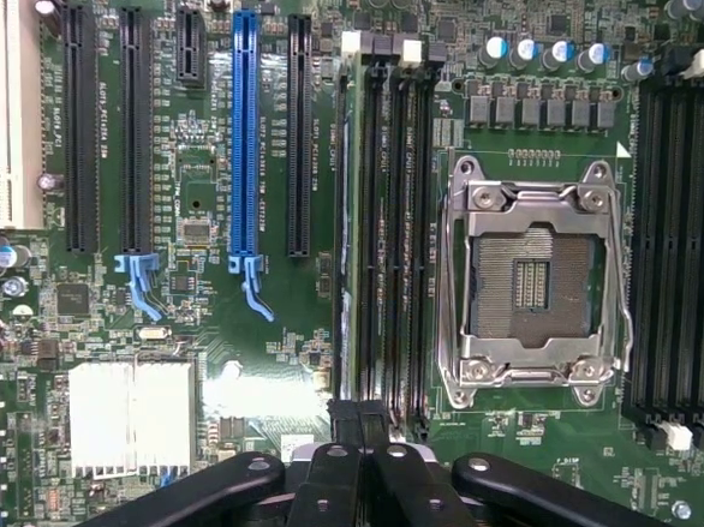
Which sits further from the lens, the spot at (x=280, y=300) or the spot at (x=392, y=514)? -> the spot at (x=280, y=300)
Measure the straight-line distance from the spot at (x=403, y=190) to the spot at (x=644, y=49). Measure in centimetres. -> 11.8 cm
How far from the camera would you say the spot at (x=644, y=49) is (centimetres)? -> 19.9 cm
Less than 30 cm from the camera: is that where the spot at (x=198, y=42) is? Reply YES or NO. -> YES
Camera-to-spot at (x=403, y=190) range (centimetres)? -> 19.0 cm
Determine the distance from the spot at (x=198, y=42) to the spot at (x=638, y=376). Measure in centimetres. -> 22.4 cm
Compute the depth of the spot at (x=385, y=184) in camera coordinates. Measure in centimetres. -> 18.9 cm
